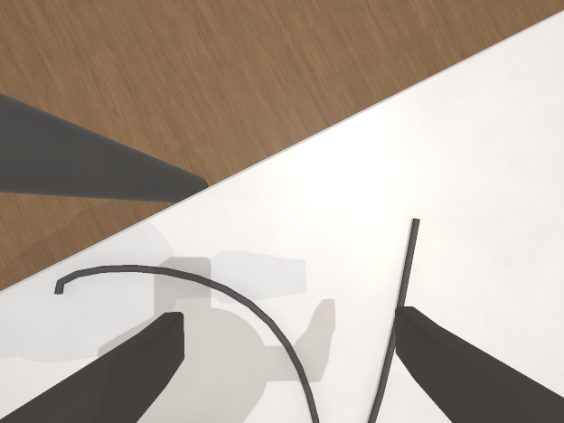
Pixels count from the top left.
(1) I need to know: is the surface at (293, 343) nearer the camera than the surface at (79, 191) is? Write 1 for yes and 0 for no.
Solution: 1
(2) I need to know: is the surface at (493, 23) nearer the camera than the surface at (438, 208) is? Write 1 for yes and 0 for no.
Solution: 0
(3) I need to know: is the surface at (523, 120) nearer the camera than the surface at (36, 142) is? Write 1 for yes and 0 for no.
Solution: 1
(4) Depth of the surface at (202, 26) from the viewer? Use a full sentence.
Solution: From where the picture was taken, the surface at (202, 26) is about 38.8 in away.
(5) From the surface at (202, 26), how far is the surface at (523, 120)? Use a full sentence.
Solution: From the surface at (202, 26) to the surface at (523, 120) it is 39.8 in.
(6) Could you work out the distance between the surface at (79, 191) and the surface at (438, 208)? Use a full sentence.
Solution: A string stretched from the surface at (79, 191) to the surface at (438, 208) would measure 15.6 in.
